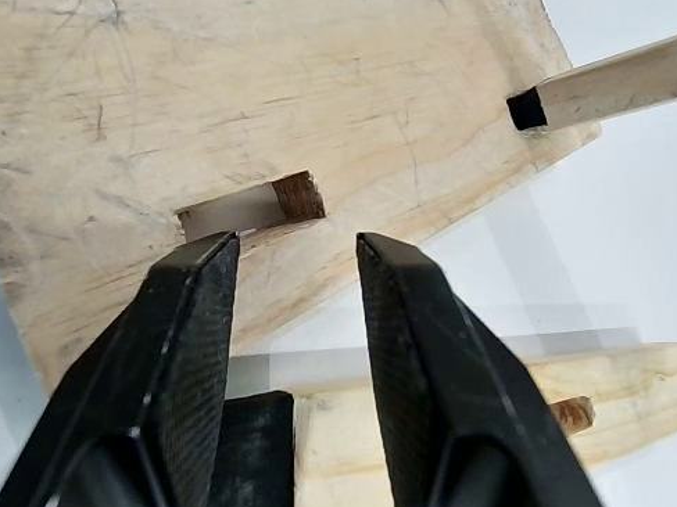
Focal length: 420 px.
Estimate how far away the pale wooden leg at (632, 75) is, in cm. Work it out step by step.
Actual size ≈ 2.0 cm
Edges: (627, 53), (641, 108)
Apparent size = √((641 − 627)² + (108 − 53)²) = 57 px
Depth = focal length × actual size ÷ apparent size = 420 × 2.0 ÷ 57 = 14.7 cm
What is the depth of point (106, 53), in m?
0.10
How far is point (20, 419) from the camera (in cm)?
9.3
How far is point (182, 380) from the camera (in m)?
0.06
